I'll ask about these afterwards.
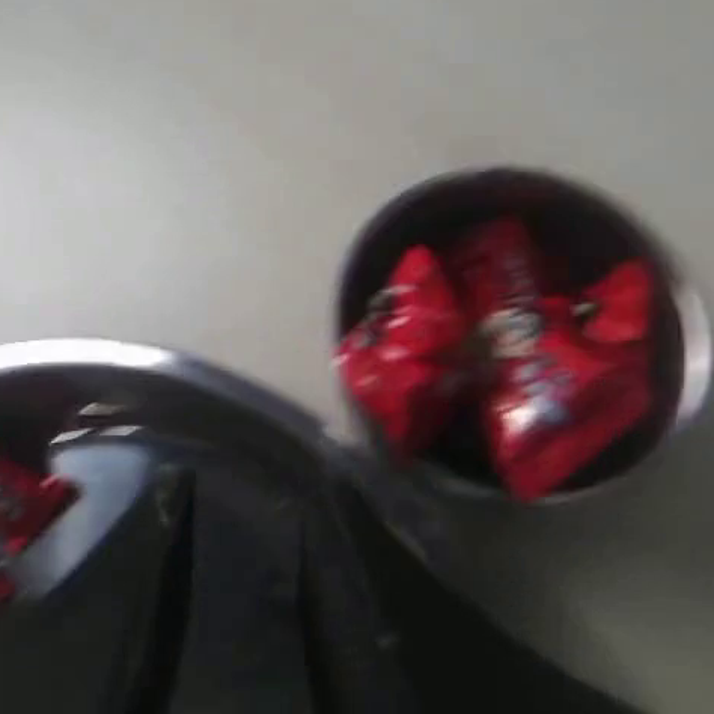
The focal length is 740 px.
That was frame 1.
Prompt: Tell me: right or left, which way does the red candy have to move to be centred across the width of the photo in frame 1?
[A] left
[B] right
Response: B

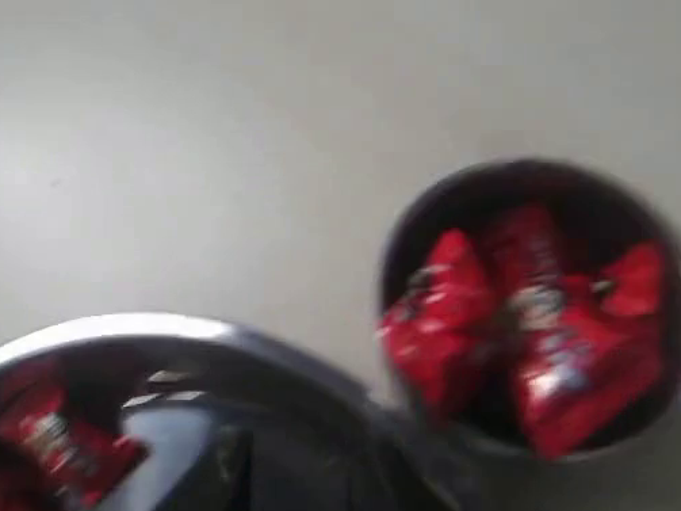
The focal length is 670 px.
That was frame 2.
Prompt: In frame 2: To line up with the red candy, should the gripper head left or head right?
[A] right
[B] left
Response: B

